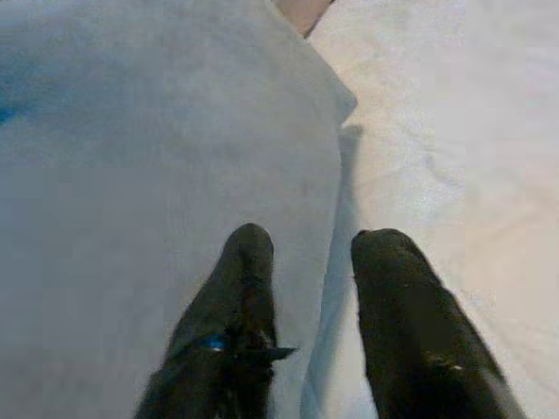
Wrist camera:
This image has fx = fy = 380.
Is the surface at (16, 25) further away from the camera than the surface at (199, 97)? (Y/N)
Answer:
N
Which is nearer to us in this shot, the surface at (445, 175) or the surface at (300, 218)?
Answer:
the surface at (300, 218)
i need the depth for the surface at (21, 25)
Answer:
178 millimeters
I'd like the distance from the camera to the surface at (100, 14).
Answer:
201 millimeters
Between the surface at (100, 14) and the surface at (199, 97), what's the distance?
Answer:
64 millimeters
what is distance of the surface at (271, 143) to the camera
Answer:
257 millimeters
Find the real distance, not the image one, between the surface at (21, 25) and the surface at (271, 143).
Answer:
145 millimeters
